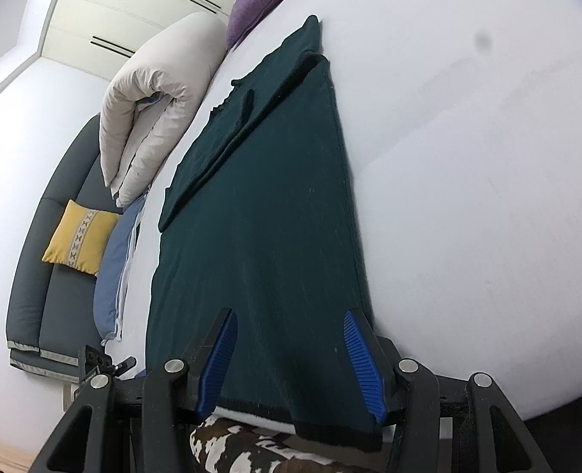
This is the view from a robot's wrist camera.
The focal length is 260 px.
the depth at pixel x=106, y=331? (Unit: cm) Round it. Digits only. 87
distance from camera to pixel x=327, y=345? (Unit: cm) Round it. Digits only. 14
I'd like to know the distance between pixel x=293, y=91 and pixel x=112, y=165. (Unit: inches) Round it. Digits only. 47
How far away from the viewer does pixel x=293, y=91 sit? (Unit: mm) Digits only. 279
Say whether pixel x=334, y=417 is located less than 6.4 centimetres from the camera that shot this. Nope
